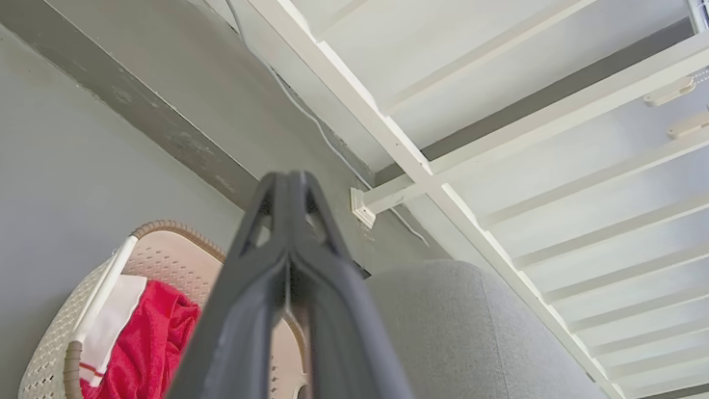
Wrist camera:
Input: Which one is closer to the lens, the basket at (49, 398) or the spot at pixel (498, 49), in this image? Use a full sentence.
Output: From the camera's viewpoint, the closer of the basket at (49, 398) and the spot at pixel (498, 49) is the basket at (49, 398).
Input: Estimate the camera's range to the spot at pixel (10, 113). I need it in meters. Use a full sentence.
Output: Seen from the camera, the spot at pixel (10, 113) lies at a depth of 0.504 meters.
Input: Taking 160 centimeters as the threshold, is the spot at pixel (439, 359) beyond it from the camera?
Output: nope
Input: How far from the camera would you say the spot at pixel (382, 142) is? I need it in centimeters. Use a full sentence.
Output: Looking through the camera, the spot at pixel (382, 142) is about 89.5 centimeters away.
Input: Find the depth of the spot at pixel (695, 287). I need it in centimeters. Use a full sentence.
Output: From where the picture was taken, the spot at pixel (695, 287) is about 132.0 centimeters away.
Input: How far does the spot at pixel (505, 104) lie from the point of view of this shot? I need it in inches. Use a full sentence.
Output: The distance from the camera to the spot at pixel (505, 104) is 46.8 inches.
